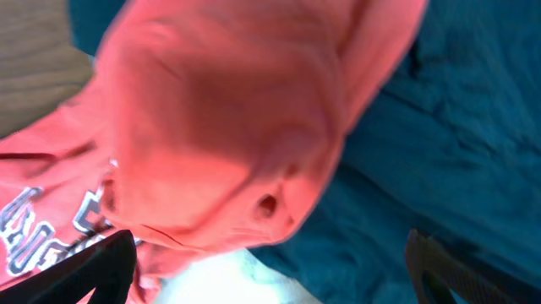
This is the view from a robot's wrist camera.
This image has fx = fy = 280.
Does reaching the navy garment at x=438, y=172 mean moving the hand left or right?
right

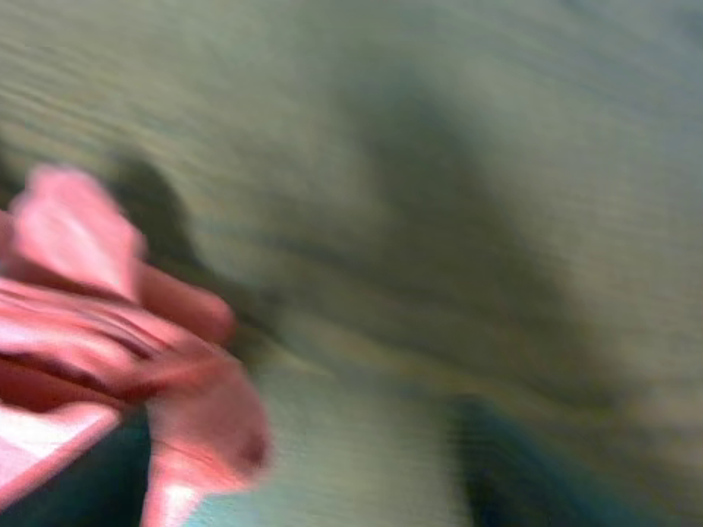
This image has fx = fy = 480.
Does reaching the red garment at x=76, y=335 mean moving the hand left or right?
left

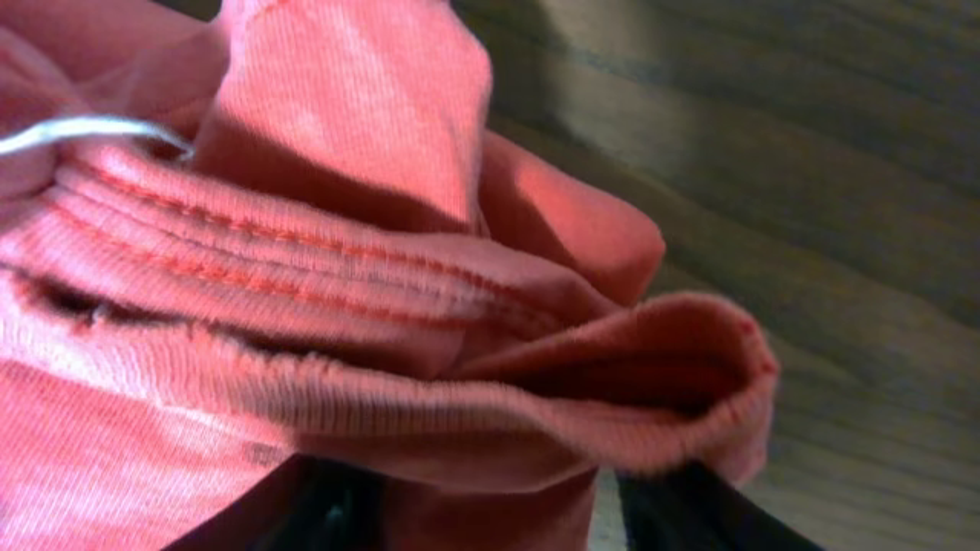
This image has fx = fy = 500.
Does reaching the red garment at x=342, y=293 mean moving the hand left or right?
left

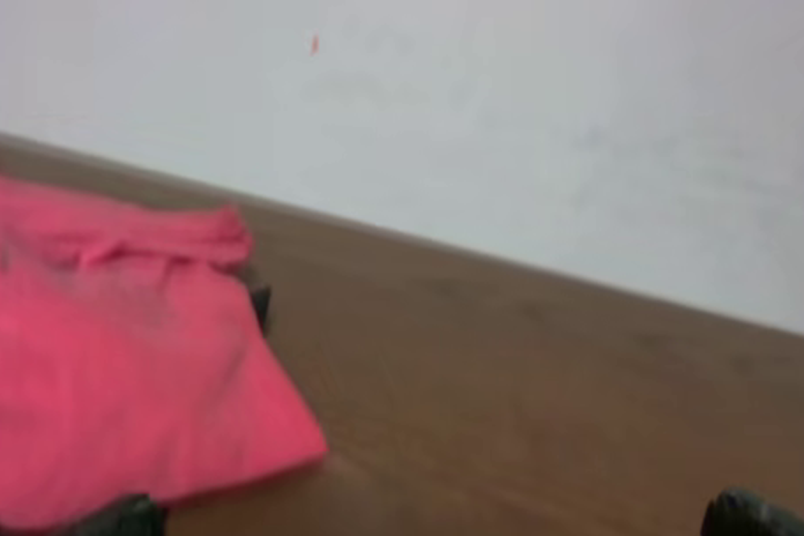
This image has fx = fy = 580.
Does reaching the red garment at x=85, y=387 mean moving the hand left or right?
left

